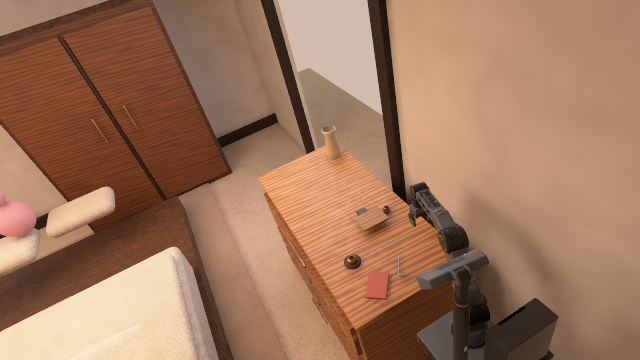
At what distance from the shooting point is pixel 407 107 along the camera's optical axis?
2036 millimetres

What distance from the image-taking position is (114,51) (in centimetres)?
336.7

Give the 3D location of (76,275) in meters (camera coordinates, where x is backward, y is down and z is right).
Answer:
(-3.387, 0.844, -2.152)

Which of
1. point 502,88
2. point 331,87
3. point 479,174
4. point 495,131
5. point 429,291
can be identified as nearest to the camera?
point 502,88

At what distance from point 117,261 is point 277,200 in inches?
73.25

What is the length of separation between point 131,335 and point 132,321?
0.103 metres

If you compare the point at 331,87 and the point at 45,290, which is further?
the point at 331,87

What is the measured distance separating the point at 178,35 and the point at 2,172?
2393 mm

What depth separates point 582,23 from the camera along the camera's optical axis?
3.386ft

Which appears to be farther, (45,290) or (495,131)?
(45,290)

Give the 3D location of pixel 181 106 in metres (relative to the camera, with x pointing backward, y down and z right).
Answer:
(-3.862, -0.741, -1.395)

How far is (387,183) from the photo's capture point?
3.806 metres

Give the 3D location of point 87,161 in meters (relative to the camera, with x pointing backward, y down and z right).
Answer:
(-3.723, -0.180, -2.258)

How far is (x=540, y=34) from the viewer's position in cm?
115.7

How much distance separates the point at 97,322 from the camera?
2430mm

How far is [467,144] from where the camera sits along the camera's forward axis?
1.717 meters

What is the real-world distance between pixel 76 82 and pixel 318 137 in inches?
99.94

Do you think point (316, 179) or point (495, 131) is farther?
point (316, 179)

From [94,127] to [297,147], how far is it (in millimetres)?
2127

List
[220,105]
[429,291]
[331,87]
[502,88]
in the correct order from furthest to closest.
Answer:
[331,87]
[220,105]
[429,291]
[502,88]

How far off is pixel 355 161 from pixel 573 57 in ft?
5.394

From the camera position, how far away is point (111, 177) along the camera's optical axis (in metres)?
3.903

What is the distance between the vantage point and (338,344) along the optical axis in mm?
2655
